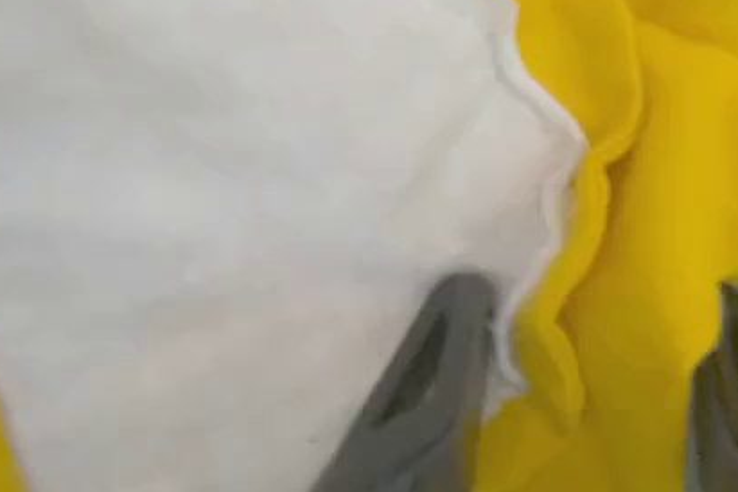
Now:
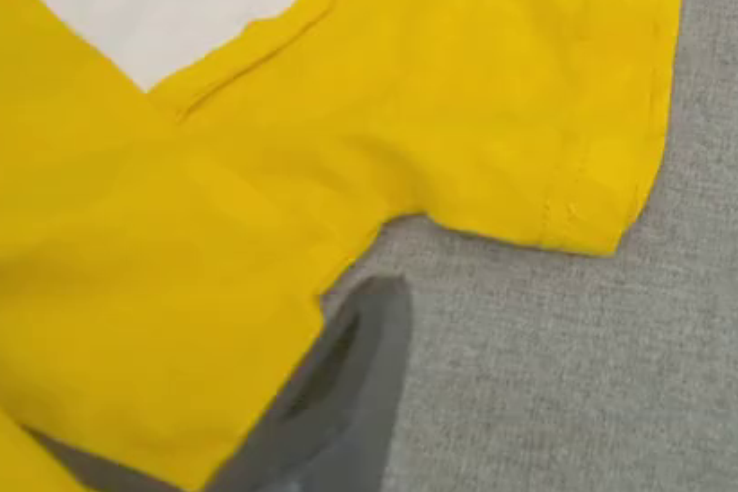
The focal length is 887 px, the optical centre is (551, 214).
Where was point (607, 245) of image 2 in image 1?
moved
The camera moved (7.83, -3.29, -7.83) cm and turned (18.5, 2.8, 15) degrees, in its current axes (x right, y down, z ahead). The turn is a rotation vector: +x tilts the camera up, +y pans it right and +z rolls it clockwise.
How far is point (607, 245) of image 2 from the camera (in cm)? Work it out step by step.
Same point in image 1: it moved, so can't triangulate
Estimated depth ≈ 19.6 cm
